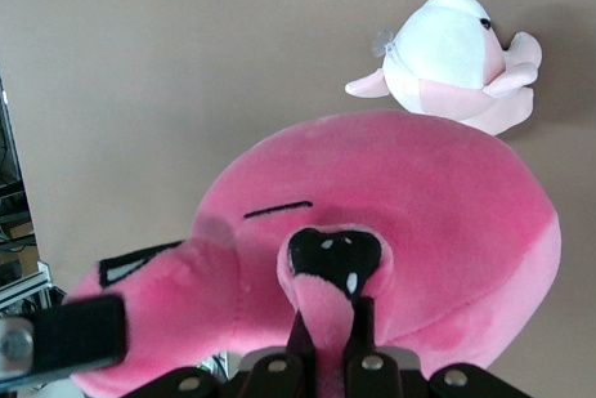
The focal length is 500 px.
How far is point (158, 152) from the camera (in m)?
0.936
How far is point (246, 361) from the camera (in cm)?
12.6
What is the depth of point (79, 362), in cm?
15.0
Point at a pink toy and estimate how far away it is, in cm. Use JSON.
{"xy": [411, 211], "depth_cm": 18.3}
